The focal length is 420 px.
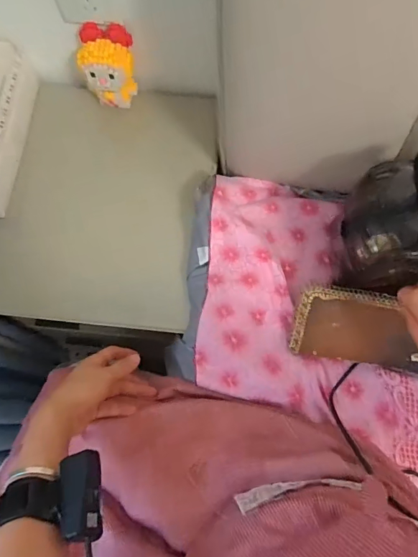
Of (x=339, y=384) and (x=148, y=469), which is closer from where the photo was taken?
(x=148, y=469)

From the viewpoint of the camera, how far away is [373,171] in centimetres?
47.5

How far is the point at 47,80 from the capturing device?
682 mm

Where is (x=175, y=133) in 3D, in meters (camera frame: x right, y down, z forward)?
(-0.058, -0.255, 0.732)

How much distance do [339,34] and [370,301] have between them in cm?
31.0

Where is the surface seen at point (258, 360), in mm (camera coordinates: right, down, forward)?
(66, 108, 555)

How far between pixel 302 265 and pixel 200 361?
198 millimetres

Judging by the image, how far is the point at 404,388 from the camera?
1.866ft

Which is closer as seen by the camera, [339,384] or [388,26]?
[388,26]

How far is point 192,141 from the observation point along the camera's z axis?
73.3 centimetres

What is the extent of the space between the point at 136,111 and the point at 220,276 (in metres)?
0.348

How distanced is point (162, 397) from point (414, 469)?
33.3 cm

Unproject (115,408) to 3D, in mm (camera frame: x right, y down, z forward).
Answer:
(-116, 163, 529)

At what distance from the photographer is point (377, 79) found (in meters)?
0.454

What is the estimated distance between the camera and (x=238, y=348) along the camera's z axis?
0.559 m

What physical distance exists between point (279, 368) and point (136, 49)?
0.506 metres

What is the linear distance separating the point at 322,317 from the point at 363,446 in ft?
0.519

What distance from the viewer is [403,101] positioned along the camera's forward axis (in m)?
0.465

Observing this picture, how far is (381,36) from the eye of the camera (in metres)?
0.416

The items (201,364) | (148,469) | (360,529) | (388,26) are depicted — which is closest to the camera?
(360,529)

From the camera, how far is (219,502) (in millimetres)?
452

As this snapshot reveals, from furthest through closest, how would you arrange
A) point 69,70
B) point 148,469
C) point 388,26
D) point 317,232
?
point 69,70
point 317,232
point 148,469
point 388,26

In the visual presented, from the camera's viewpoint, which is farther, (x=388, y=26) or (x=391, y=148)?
(x=391, y=148)
